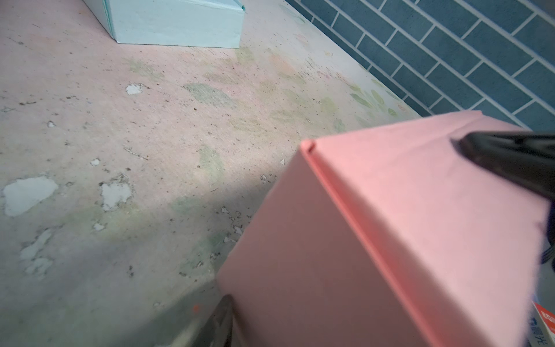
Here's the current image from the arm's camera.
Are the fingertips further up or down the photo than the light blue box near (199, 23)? down
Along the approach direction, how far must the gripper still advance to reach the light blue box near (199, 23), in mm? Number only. 213
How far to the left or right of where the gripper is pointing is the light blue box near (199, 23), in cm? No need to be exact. left 8
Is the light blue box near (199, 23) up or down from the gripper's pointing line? up
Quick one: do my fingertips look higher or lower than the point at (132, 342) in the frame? higher
